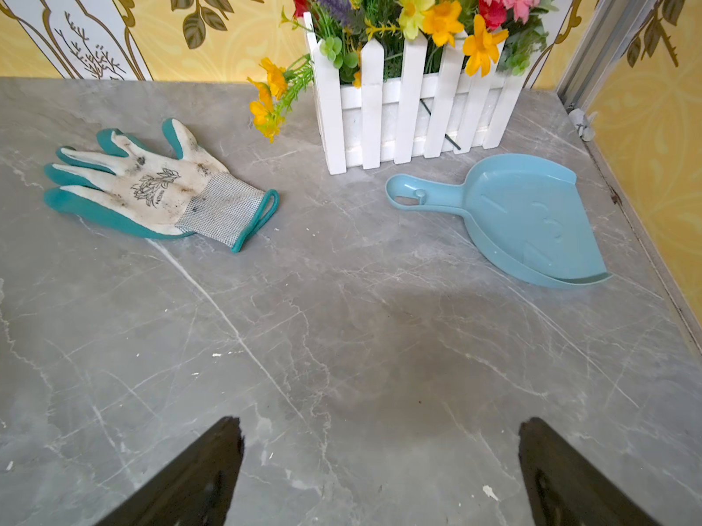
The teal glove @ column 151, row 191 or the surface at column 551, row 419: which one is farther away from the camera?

the teal glove @ column 151, row 191

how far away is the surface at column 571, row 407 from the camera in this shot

20.5 cm

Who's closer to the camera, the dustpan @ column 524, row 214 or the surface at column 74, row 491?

the surface at column 74, row 491

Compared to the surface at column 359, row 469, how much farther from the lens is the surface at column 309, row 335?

4.7 cm

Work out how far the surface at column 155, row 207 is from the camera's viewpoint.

29.4 cm

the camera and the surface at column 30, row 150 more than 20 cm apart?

yes

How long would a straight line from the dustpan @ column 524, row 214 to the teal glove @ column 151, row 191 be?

36.4 cm

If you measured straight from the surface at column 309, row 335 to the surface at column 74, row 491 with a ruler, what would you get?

16.3 cm

